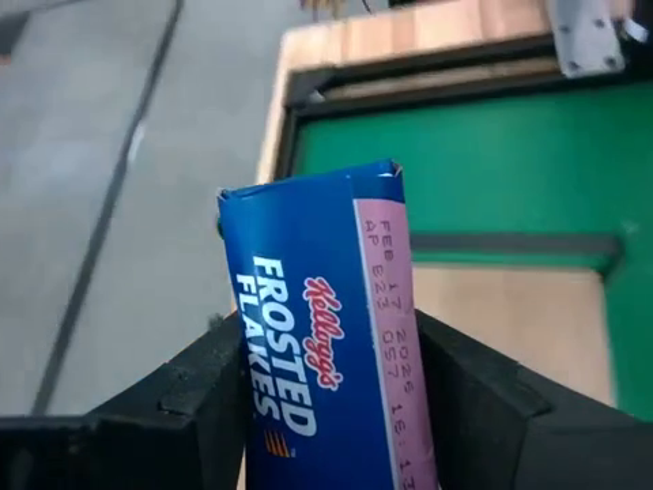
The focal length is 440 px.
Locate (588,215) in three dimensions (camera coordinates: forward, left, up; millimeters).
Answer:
(401, -226, 25)

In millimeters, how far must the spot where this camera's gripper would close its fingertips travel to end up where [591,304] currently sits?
173

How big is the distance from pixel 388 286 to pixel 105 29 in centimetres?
285.6

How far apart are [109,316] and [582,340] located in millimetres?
1544

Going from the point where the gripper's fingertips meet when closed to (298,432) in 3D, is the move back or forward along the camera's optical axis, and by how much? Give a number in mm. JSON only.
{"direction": "back", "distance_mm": 28}

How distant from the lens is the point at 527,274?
0.241 metres

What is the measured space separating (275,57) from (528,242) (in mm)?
1865

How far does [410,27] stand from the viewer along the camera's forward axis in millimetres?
557

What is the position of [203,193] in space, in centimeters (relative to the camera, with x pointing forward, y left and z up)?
(162.1, 46.4, 19.1)

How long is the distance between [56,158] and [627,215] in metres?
2.191

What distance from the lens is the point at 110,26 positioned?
2338mm

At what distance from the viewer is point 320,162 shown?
0.494 meters

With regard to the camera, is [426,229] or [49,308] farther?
[49,308]

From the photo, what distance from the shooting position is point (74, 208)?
1755 millimetres

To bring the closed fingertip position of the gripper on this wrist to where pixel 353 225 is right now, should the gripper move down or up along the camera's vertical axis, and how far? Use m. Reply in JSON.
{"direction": "up", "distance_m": 0.023}

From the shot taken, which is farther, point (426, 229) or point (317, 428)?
point (426, 229)

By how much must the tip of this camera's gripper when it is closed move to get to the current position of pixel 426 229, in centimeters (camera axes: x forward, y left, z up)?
(32.1, -9.3, 3.5)

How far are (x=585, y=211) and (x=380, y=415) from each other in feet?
1.291

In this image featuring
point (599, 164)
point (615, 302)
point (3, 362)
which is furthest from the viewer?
point (3, 362)

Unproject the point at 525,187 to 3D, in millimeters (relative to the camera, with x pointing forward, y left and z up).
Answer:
(426, -184, 54)

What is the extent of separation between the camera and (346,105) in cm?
51.0

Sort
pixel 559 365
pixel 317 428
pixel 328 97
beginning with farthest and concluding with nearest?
pixel 328 97, pixel 559 365, pixel 317 428

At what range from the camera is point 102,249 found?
5.303 feet

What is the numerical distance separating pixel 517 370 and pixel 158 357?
1444mm

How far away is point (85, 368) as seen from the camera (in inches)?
55.05

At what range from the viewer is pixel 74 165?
1883 mm

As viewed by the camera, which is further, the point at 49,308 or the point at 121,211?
the point at 121,211
